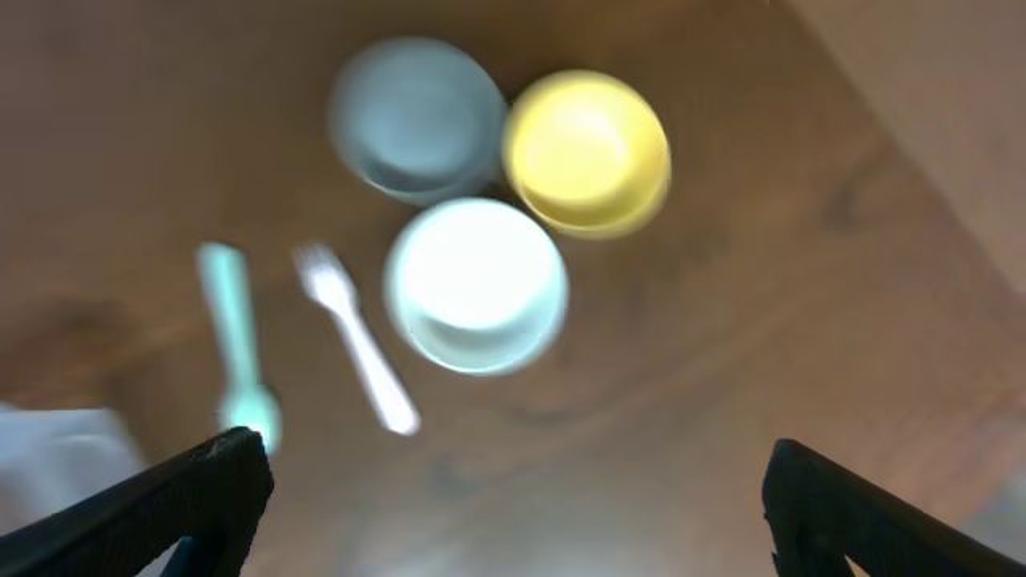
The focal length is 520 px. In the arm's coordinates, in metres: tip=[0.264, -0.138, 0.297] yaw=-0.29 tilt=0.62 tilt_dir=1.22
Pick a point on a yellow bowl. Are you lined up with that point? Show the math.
Yellow bowl: pixel (585, 148)
Spot straight below the gripper: (491, 408)
Offset right in the image ≈ 0.072 m
Offset up in the image ≈ 0.206 m
Image right, in the arm's axes = (cos(yaw), sin(yaw)) = (cos(-0.29), sin(-0.29)) = (0.958, -0.286)
Image up, in the arm's axes = (-sin(yaw), cos(yaw)) = (0.286, 0.958)
Move = offset right × image right + offset up × image up = 0.072 × (0.958, -0.286) + 0.206 × (0.286, 0.958) = (0.128, 0.177) m
New position = tip + move = (0.264, -0.138) + (0.128, 0.177) = (0.392, 0.039) m
Distance to move = √(0.128² + 0.177²) = 0.218 m
Lined up (within 0.02 m)? 0.218 ≥ 0.02, so no
